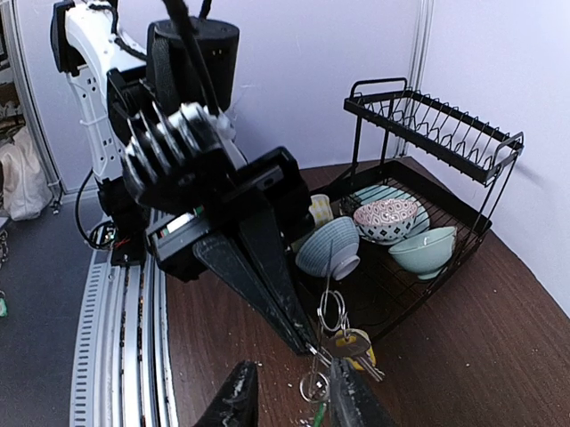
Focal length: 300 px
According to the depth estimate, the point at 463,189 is 27 in from the camera.
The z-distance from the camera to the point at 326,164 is 34 in.
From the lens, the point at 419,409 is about 12 in away.
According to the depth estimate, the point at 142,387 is 13 in from the camera.
